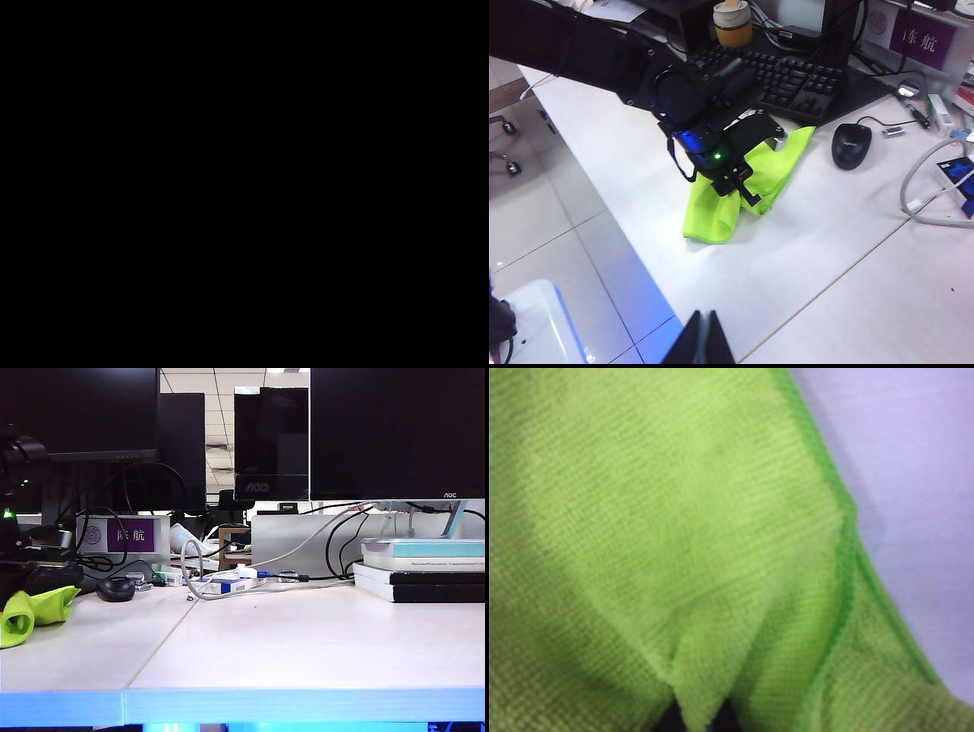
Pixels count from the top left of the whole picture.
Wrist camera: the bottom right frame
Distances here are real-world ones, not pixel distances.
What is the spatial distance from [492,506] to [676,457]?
0.144 ft

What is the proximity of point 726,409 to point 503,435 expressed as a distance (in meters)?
0.052

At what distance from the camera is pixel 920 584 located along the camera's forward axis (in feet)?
0.299

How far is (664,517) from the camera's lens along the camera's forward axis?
3.25 inches

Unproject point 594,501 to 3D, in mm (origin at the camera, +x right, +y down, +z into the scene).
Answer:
(-35, -12, 83)

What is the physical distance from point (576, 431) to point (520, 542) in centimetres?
2.9

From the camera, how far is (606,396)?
81 millimetres

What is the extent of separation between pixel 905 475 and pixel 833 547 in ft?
0.083

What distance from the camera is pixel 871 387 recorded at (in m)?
0.084

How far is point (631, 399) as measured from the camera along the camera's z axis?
0.081 m

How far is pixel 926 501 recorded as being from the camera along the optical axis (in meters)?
0.088

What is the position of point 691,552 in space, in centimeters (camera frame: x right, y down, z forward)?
(-1.1, 0.0, 8.1)

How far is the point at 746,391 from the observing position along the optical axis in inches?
3.20

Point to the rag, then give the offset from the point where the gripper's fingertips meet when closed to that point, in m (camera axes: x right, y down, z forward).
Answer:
(679,520), offset (-0.005, -0.045, -0.013)

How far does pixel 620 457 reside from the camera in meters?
0.082
